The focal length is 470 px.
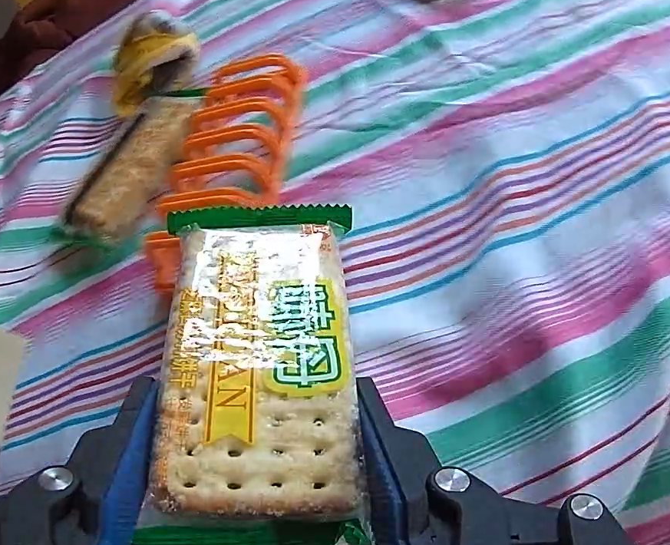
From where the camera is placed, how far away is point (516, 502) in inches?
3.07

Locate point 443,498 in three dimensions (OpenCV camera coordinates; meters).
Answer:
(0.021, 0.039, 0.076)

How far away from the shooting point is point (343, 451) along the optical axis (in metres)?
0.101

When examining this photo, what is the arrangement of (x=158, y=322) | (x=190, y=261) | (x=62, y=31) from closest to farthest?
(x=190, y=261) → (x=158, y=322) → (x=62, y=31)

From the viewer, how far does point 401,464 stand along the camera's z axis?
0.085 m

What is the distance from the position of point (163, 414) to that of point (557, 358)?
107mm

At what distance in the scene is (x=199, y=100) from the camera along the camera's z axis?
0.755ft

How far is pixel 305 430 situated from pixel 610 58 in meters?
0.206

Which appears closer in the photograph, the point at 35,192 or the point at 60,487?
the point at 60,487

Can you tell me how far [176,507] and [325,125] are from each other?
17.3 cm

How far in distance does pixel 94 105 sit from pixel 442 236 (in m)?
0.253

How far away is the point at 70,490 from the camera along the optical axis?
66 millimetres

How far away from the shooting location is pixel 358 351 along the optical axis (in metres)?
0.149

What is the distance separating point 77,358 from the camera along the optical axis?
7.25 inches

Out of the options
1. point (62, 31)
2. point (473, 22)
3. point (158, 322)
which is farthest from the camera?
point (62, 31)

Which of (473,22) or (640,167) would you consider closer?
(640,167)

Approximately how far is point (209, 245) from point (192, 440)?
61mm

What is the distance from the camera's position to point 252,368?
0.366ft

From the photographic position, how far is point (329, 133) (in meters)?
0.208

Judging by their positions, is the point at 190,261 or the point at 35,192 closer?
the point at 190,261

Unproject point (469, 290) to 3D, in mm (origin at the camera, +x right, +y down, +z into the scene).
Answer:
(43, 6, 148)

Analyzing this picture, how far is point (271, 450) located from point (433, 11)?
24.3cm

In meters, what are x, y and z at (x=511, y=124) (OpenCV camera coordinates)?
(0.073, -0.058, 0.176)
